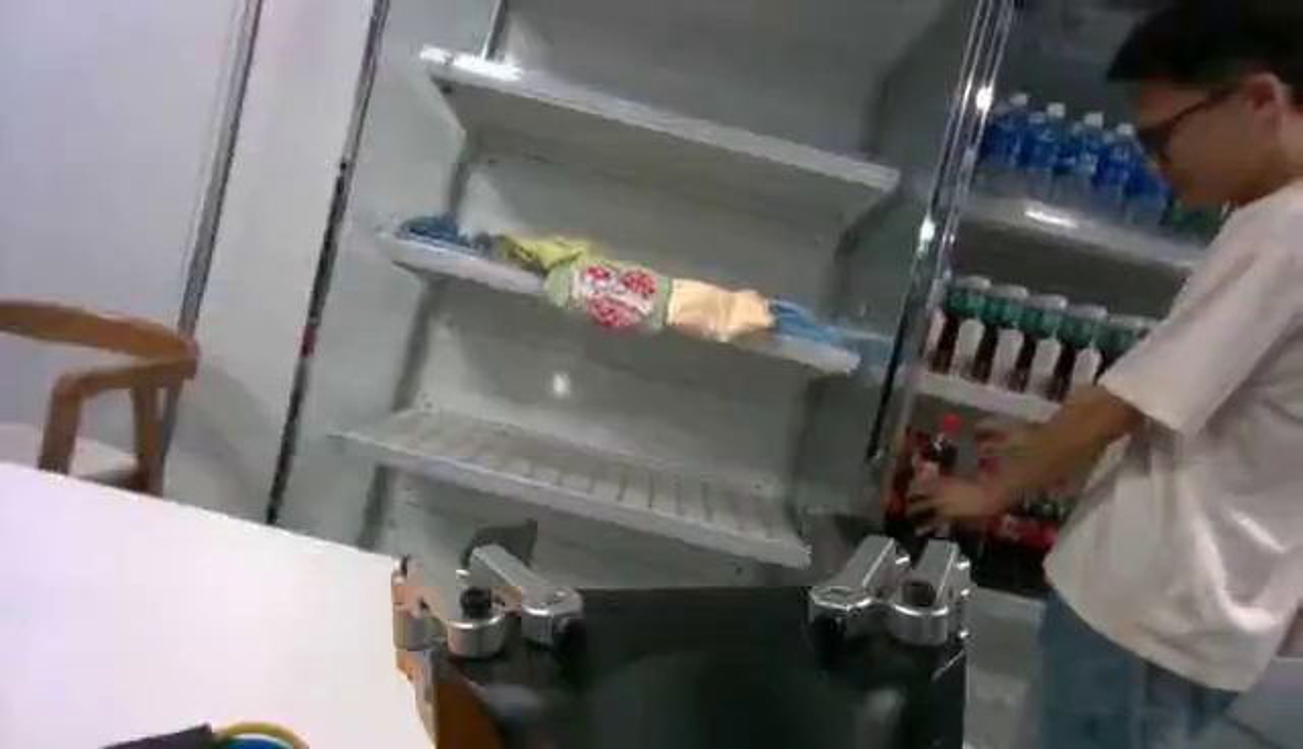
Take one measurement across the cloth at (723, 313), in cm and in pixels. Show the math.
Real span ≈ 18.6 cm
Edge pixels: (668, 303), (772, 323)
Span in the image = √((772 − 668)² + (323 − 303)²) = 106 px
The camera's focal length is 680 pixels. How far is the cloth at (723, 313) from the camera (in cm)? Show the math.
Depth = focal length × real span / span in the image = 680 × 18.6 / 106 = 119.3 cm
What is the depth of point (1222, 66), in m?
0.808
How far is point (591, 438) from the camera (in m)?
1.582
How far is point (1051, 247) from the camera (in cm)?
123.2
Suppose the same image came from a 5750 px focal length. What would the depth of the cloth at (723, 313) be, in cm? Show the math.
Depth = focal length × real span / span in the image = 5750 × 18.6 / 106 = 1009.0 cm
